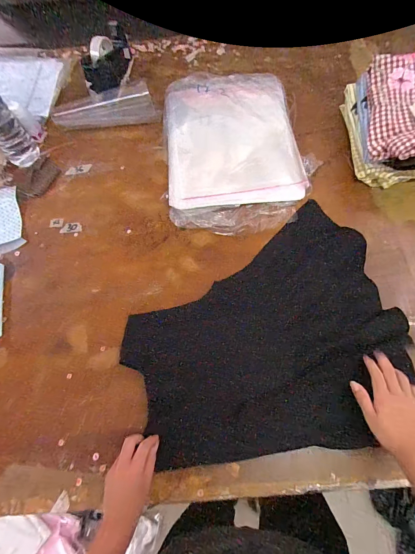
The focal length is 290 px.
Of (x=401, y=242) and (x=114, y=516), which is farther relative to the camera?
(x=401, y=242)

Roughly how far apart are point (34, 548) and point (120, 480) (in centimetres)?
86.8

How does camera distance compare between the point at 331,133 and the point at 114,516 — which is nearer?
the point at 114,516

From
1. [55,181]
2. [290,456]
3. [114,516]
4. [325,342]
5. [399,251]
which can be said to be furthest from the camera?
[55,181]

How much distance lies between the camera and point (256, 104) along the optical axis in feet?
2.446

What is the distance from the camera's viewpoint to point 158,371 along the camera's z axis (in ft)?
1.883

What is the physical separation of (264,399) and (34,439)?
17.11 inches

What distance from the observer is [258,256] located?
0.652 meters

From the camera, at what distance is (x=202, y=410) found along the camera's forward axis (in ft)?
1.846

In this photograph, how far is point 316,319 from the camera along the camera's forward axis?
0.593 m

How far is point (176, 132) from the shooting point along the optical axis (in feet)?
2.411

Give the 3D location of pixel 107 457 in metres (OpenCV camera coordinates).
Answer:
(-0.179, 0.323, 0.526)

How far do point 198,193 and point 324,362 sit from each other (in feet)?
1.493

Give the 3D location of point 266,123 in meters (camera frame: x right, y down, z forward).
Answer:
(0.148, -0.381, 0.734)

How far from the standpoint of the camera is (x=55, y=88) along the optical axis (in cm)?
84.2

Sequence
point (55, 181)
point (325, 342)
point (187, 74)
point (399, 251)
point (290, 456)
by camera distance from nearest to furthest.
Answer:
point (290, 456)
point (325, 342)
point (399, 251)
point (55, 181)
point (187, 74)

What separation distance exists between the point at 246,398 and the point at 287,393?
0.078 m

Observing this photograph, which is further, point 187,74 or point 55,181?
point 187,74

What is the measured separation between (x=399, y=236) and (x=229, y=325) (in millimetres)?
436

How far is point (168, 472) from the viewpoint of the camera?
0.520 metres

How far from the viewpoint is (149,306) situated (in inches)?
24.55

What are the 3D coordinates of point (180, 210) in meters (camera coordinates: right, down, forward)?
(-0.063, -0.153, 0.680)

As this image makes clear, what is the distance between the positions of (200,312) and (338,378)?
0.292m
